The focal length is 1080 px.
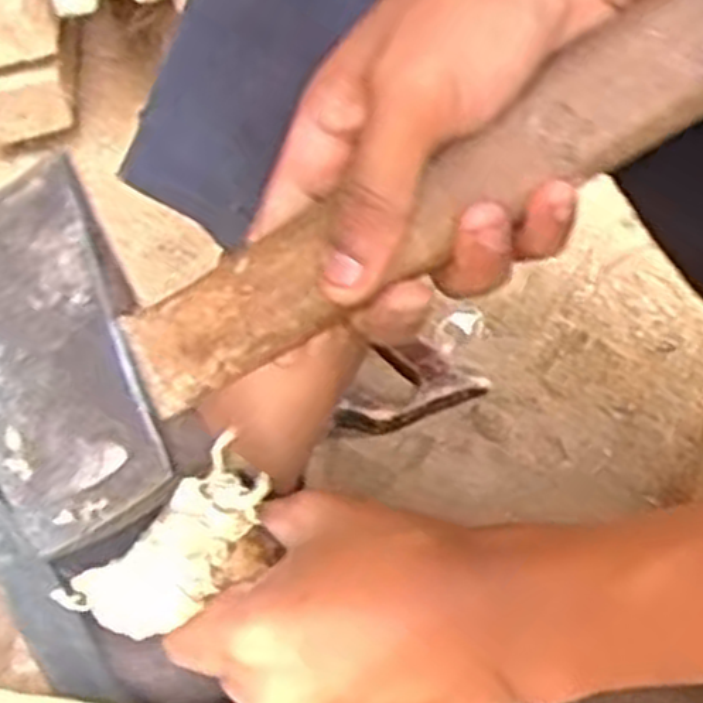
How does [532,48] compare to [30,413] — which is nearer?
[532,48]

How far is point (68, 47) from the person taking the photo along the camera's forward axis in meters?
1.023

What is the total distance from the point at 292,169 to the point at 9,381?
0.104 meters

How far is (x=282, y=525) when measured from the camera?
13.78 inches

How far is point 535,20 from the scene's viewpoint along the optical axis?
272 mm

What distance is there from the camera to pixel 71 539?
12.60 inches

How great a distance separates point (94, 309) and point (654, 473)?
419mm

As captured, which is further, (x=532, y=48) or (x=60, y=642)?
(x=60, y=642)

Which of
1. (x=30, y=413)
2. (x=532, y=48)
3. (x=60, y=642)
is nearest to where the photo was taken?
(x=532, y=48)

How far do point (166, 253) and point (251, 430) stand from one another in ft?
1.840

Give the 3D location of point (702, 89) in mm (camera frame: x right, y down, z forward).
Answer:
(92, -69, 274)

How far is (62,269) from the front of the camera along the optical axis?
0.326m

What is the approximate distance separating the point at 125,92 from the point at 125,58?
3.4cm

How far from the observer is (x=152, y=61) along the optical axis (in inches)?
43.68

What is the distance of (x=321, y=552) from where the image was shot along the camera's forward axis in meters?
0.336

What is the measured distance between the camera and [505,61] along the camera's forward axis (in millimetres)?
271

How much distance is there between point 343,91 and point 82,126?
0.830 meters

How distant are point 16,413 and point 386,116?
14.2cm

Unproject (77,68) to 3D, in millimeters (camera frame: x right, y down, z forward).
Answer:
(-260, -271, 1043)

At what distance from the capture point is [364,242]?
286 mm

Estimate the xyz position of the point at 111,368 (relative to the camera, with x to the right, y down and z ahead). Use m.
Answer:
(-0.069, 0.004, 0.320)

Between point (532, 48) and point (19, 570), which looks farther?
point (19, 570)

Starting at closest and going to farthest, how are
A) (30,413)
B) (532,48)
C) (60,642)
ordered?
1. (532,48)
2. (30,413)
3. (60,642)
